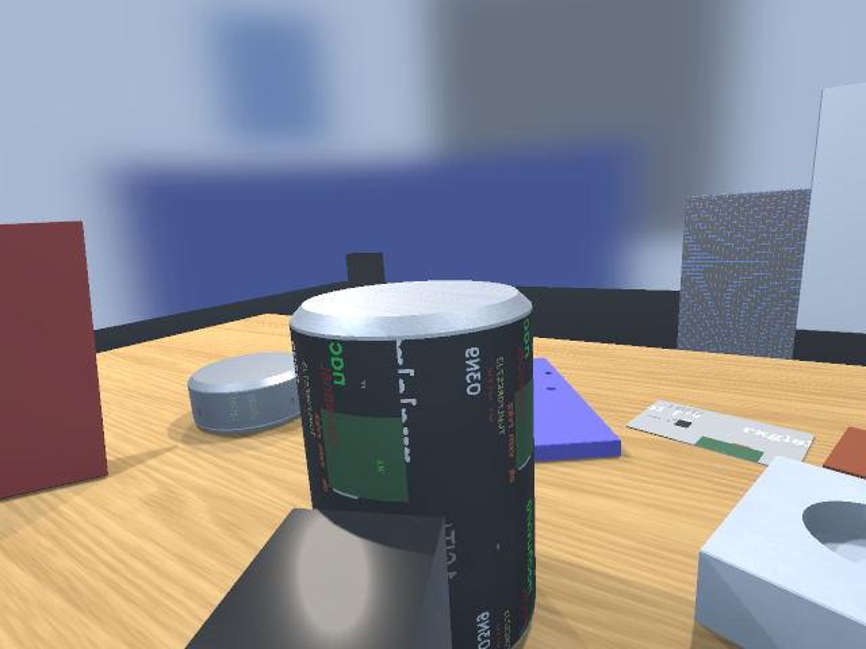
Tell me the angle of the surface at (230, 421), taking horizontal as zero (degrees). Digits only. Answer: 90
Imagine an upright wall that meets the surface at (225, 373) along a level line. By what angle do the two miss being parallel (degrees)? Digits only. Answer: 90
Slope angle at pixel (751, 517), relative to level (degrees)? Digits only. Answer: 0
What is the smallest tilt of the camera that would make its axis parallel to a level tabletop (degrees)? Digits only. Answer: 12
